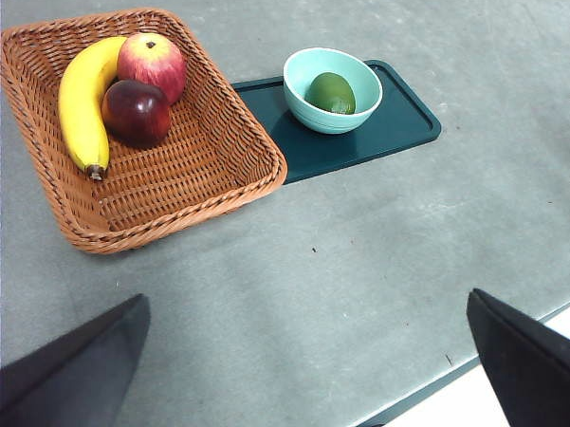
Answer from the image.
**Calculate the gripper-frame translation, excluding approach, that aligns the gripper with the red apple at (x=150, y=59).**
Left 16.1 centimeters, up 5.1 centimeters.

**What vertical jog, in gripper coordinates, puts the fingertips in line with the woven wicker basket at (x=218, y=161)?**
Down 5.2 centimeters.

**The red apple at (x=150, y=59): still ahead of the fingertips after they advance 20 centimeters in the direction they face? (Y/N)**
Y.

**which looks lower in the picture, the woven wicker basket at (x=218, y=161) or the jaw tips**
The jaw tips.

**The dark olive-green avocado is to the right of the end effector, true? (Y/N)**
Y.

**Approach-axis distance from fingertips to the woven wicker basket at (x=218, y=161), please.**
33.8 centimeters.

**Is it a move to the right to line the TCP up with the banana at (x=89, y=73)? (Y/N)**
N.

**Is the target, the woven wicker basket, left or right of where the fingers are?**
Left.

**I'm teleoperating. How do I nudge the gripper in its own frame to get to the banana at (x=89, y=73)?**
Left 22.1 centimeters, up 3.8 centimeters, forward 34.4 centimeters.

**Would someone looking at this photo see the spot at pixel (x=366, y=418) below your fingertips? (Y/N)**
Y.

